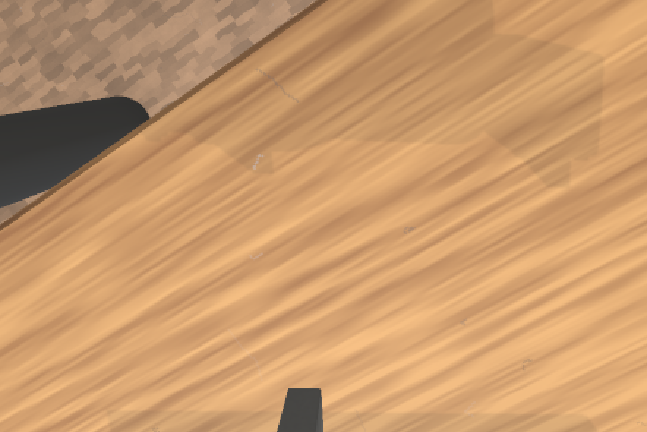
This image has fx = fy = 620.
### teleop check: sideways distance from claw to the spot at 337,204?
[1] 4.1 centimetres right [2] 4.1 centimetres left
2

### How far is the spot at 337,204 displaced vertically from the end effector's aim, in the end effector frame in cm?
0.4 centimetres up

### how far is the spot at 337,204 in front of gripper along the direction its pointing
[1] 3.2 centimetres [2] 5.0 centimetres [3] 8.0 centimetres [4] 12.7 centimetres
3

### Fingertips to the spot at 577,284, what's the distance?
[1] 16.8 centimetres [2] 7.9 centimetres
2

